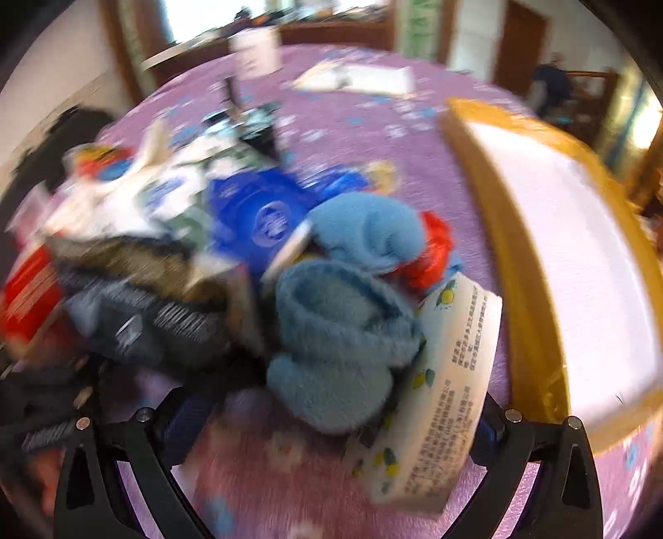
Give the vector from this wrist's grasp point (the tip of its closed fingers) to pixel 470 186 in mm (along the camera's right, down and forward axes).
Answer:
(114, -117, 41)

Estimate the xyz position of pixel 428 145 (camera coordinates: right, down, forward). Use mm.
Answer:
(95, -132, 198)

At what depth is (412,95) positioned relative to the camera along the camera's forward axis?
270mm

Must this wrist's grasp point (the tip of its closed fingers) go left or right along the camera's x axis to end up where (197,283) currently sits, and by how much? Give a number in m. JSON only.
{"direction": "left", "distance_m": 0.046}

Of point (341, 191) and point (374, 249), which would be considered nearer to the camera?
point (374, 249)

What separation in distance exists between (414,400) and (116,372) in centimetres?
15.9

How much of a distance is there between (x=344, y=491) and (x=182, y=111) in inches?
20.20

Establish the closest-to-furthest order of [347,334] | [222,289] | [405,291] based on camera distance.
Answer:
[347,334], [222,289], [405,291]

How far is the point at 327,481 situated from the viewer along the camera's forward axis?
88 mm

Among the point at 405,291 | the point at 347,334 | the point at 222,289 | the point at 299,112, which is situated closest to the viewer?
the point at 347,334

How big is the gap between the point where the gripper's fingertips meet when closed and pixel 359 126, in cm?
21.5

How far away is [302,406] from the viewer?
0.061 meters

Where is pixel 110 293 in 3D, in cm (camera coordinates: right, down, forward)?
(-8.2, 0.3, 7.0)

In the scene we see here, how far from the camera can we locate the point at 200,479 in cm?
8.5

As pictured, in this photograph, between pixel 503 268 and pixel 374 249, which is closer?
pixel 374 249

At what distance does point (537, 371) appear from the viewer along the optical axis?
0.256 feet

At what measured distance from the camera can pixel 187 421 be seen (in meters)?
0.069

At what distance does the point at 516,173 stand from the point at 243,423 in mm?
288

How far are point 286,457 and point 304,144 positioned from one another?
0.744 feet

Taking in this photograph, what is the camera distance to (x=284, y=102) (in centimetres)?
26.2

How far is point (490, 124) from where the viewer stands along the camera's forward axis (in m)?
0.198

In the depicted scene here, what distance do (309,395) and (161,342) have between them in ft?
0.183

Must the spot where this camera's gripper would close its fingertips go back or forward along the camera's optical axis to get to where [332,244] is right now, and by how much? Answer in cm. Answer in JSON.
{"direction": "back", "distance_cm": 3.3}

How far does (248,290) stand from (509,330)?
129 mm

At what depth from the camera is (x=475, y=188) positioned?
160mm

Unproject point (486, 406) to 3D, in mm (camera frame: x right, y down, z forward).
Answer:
(56, 42, 69)

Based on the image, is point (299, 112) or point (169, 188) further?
point (299, 112)
